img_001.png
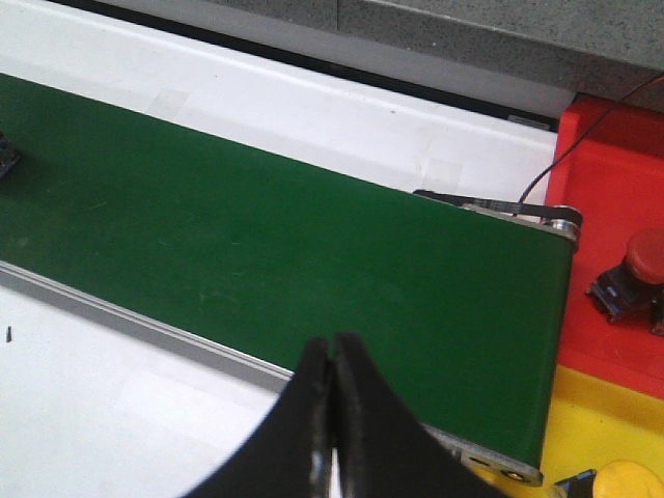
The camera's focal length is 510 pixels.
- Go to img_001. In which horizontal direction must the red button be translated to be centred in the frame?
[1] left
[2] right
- [1] left
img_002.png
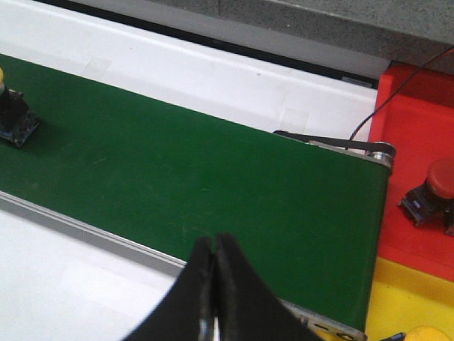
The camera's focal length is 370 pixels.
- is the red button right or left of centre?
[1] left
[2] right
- [2] right
